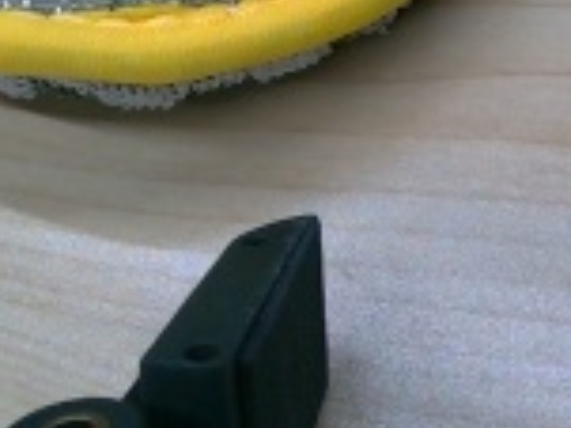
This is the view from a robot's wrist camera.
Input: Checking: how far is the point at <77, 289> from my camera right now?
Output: about 124 millimetres
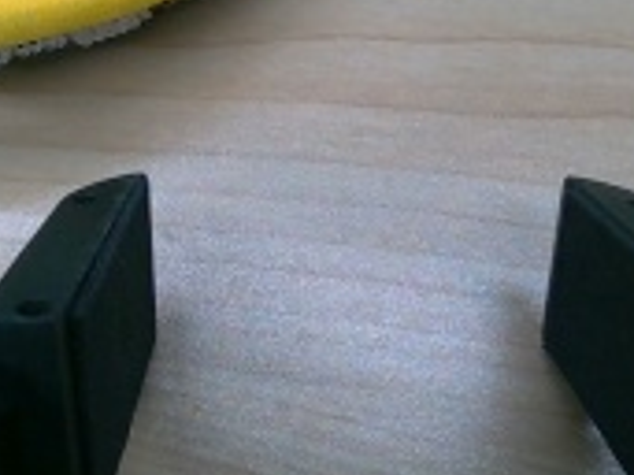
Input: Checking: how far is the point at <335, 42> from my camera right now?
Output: about 133 millimetres
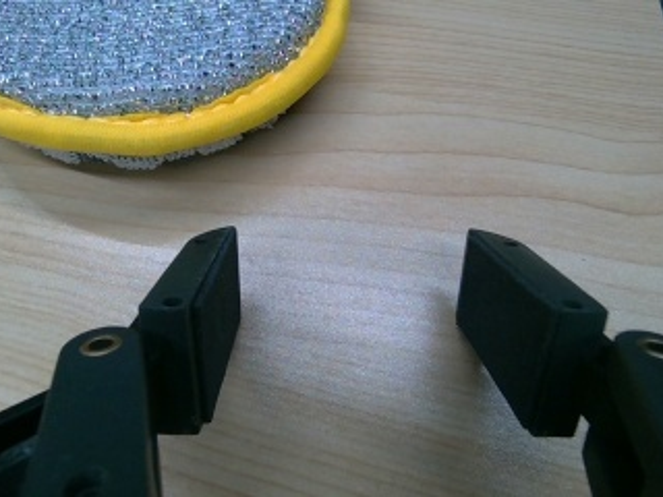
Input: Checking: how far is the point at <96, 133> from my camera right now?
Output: about 105 millimetres
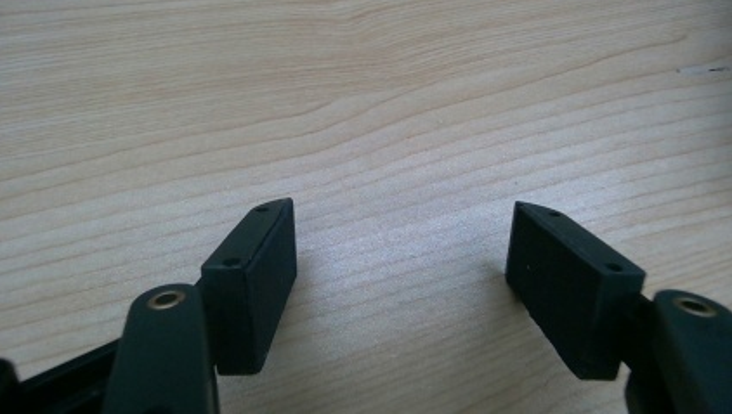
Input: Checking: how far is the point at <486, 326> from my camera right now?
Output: about 101 millimetres
